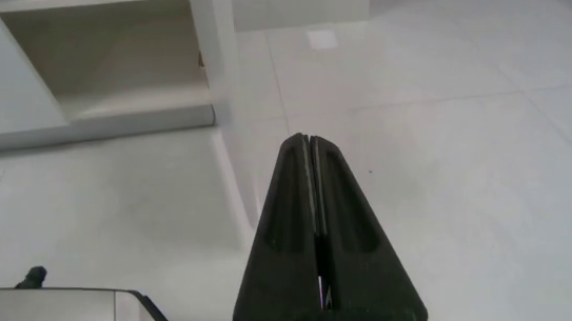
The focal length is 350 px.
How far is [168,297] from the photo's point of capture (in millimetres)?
693

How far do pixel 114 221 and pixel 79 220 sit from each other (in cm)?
8.5

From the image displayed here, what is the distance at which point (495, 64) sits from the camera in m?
1.138

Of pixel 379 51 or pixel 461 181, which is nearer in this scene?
pixel 461 181

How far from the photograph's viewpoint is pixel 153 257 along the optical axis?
0.747 meters

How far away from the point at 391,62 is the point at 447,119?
11.54 inches

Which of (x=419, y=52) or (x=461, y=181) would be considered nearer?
(x=461, y=181)

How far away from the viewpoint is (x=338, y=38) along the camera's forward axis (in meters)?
1.251

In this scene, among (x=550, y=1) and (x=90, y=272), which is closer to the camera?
(x=90, y=272)

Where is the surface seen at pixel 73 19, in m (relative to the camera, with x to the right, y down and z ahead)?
(-0.710, -0.471, 1.130)

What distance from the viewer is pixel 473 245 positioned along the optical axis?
0.746 meters

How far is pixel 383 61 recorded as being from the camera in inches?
45.65

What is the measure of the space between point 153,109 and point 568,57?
133.9 centimetres

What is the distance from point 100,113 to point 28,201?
0.910 feet

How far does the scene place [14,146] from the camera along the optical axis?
94.7cm

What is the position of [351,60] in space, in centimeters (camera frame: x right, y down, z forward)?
(22.1, -33.9, 116.7)

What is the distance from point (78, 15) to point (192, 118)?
592 mm

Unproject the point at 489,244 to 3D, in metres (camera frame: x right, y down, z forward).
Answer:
(0.439, 0.182, 0.747)

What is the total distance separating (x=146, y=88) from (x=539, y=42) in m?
1.321

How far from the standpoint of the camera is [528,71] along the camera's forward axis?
111.4 cm

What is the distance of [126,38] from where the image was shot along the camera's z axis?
1055mm
